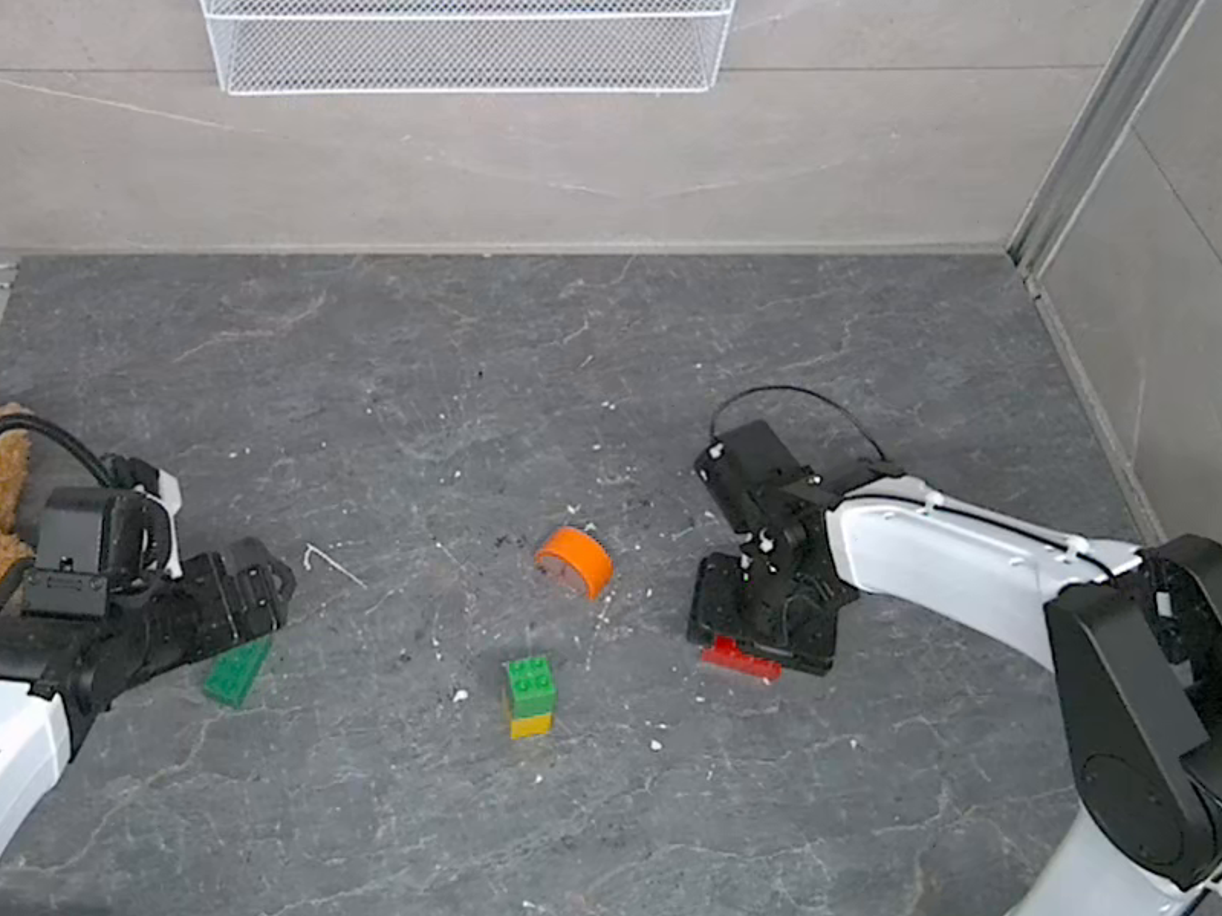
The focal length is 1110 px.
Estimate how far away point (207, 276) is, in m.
1.220
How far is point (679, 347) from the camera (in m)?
1.157
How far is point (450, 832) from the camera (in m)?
0.848
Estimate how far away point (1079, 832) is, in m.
0.555
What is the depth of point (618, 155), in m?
1.182
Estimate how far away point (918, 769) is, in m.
0.878
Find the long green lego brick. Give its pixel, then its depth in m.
(231, 676), 0.907 m
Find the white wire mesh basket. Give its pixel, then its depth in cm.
(289, 9), 95.6 cm
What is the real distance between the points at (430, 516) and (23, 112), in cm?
57.9
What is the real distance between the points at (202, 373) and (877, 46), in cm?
73.7
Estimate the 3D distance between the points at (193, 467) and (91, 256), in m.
0.326
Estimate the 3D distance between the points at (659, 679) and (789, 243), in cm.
56.1
